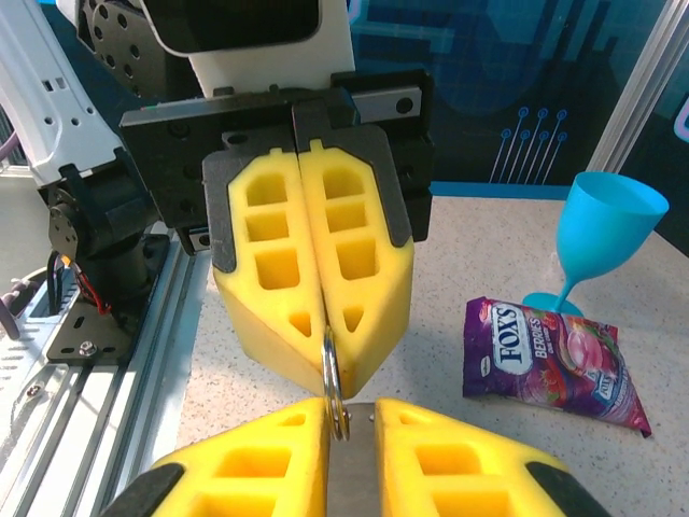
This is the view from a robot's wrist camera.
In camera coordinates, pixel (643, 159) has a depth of 28.8 inches.
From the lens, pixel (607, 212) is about 14.7 inches away.
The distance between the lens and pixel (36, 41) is 12.5 inches.
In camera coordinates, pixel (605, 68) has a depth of 27.3 inches.
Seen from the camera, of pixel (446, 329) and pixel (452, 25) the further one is pixel (452, 25).
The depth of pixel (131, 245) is 15.9 inches.
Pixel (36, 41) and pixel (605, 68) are 30.8 inches apart.
